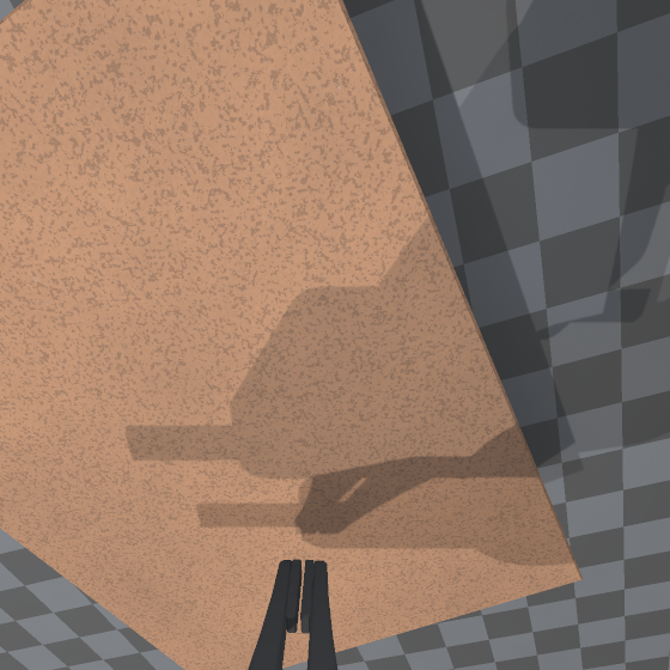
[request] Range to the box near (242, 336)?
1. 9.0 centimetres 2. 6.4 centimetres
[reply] 1
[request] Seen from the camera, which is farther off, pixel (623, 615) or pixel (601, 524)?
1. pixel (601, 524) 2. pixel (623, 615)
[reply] 2
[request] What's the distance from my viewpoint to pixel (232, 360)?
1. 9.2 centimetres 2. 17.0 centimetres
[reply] 1
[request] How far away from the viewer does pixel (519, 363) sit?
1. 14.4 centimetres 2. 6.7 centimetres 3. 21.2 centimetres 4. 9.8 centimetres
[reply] 1
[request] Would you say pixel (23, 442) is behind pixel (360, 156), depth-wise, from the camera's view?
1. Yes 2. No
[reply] 1
